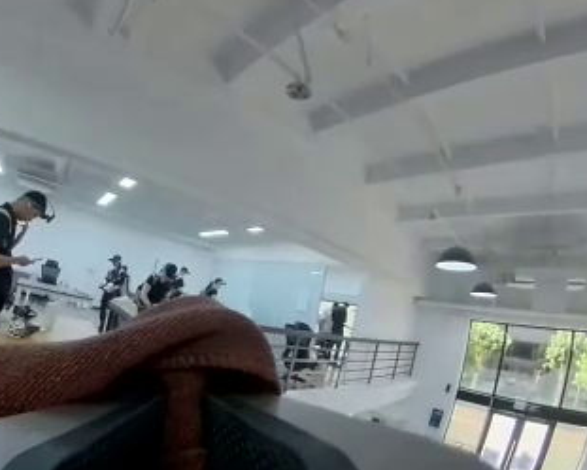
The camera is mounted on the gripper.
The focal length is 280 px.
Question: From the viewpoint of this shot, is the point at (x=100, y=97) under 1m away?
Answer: No

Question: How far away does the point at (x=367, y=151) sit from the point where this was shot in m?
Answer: Around 4.46m

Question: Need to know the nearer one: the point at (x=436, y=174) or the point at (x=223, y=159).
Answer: The point at (x=223, y=159)

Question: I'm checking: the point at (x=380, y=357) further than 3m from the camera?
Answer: Yes

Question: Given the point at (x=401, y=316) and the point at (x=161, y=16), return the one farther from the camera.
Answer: The point at (x=401, y=316)

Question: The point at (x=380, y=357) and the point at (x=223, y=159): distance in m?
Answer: Around 5.25m

